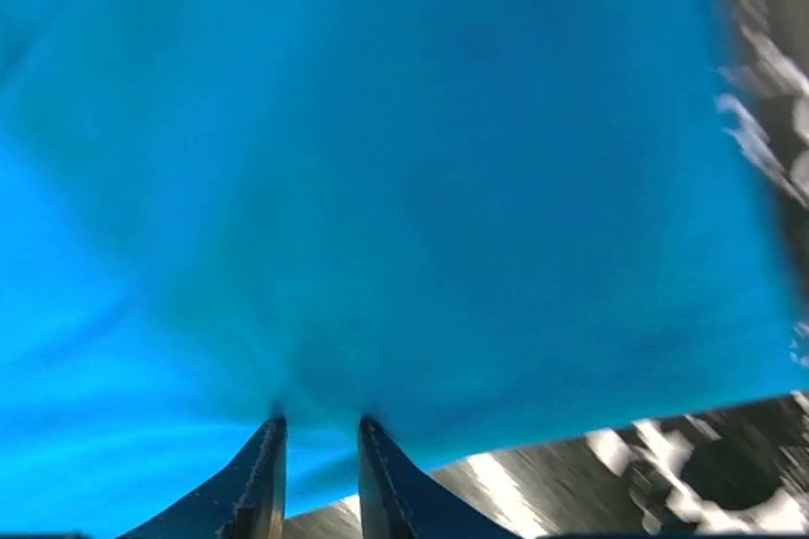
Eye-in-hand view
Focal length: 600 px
To bring the tool in line with the turquoise cloth located at (140, 218), nudge it left.
The camera is separated from the turquoise cloth located at (140, 218) by 0.123 m.
